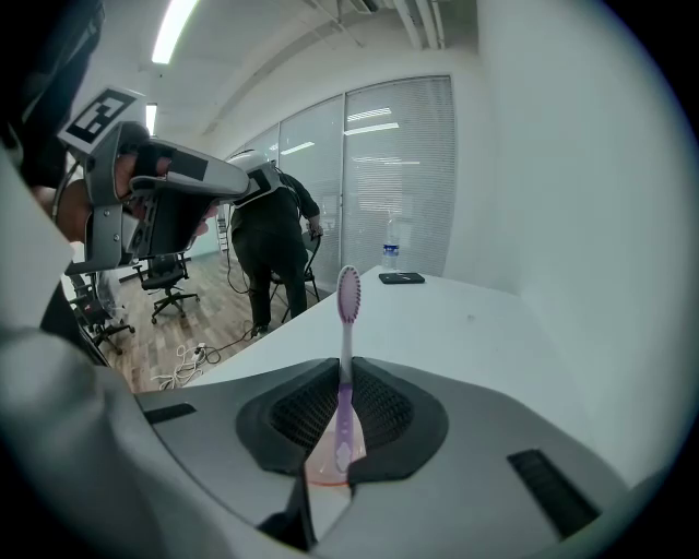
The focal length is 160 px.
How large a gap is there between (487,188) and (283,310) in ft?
7.003

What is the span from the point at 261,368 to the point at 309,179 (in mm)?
2057

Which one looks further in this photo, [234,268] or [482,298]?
[234,268]

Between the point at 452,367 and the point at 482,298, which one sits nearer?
the point at 452,367

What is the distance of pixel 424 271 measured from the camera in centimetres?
144.9

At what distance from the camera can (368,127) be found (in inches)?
49.46

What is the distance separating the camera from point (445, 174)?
109.9cm

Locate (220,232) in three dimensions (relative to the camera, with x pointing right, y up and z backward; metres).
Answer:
(-3.438, 1.212, -3.683)

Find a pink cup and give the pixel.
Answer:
(323,467)

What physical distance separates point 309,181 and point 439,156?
141.1cm

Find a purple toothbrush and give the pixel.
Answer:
(347,322)

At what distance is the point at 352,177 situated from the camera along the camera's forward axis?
1.520 metres

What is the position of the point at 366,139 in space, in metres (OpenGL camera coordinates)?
(0.173, 1.334, -1.314)

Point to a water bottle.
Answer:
(392, 258)

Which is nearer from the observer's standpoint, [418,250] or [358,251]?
[418,250]

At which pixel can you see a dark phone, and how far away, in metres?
[403,277], 0.555 metres

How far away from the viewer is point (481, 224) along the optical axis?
1.041 metres

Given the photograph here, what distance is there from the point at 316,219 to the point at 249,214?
506mm

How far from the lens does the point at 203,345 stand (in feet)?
3.428

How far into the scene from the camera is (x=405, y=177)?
1273 millimetres

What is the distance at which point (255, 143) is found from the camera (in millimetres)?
2044
